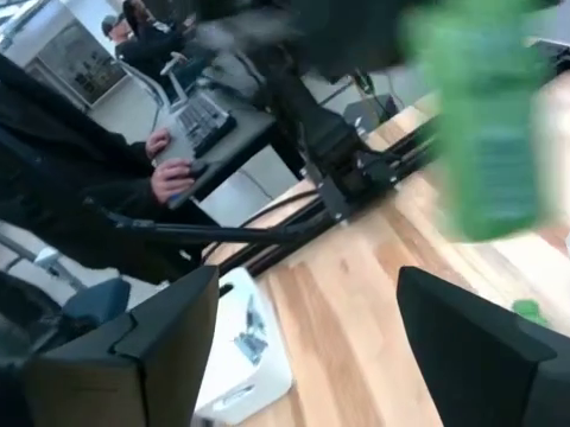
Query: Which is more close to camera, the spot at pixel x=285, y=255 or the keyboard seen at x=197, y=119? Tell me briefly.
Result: The spot at pixel x=285, y=255, by the look of it.
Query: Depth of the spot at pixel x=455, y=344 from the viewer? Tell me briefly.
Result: Roughly 7.9cm from the viewpoint.
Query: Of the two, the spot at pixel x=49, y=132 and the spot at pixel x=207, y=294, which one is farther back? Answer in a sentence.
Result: The spot at pixel x=49, y=132 sits farther back.
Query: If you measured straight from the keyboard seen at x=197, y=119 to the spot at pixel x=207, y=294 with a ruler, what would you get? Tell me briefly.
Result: Just about 120.1cm.
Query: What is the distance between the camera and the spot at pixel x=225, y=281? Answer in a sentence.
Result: It's roughly 63.1cm from the lens.
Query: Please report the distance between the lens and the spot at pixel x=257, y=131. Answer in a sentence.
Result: It's about 98.6cm away.
